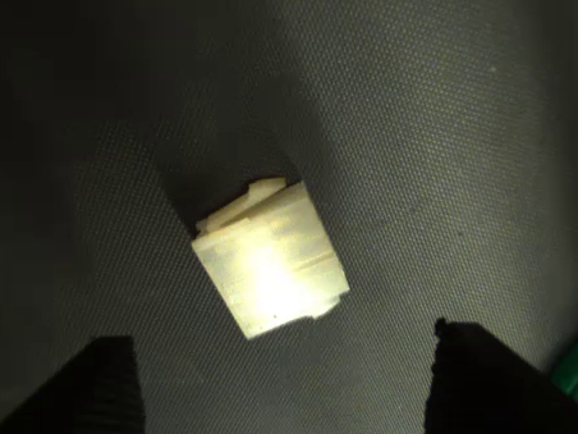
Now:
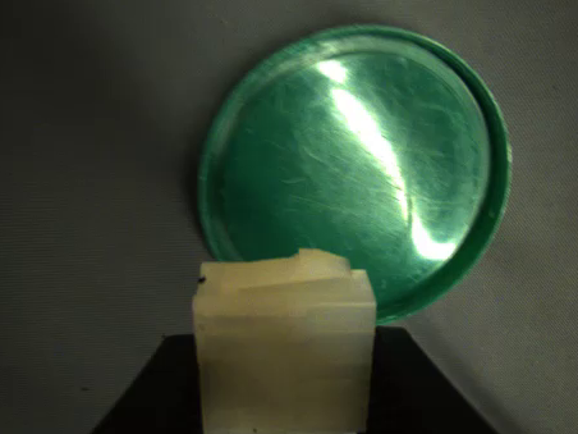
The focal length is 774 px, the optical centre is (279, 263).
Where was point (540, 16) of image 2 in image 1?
out of view
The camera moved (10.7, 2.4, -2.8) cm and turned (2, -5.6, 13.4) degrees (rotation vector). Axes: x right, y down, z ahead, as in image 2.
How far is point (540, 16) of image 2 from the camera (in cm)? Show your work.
In image 1: out of view, so can't triangulate
Depth by eye ≈ 21.2 cm
